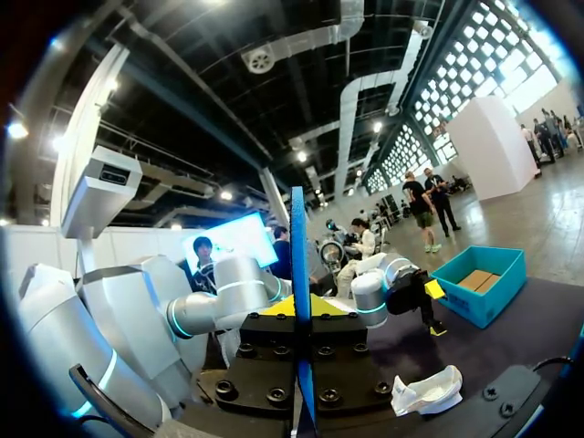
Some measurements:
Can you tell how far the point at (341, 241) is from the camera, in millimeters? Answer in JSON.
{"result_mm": 3522}
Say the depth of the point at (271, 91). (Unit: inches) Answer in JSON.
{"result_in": 161.9}
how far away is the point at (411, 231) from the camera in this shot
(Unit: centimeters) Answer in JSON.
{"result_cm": 526.0}
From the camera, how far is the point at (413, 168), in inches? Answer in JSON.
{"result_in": 262.8}
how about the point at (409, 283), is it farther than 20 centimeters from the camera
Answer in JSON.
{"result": true}
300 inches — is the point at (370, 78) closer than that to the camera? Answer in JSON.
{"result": true}
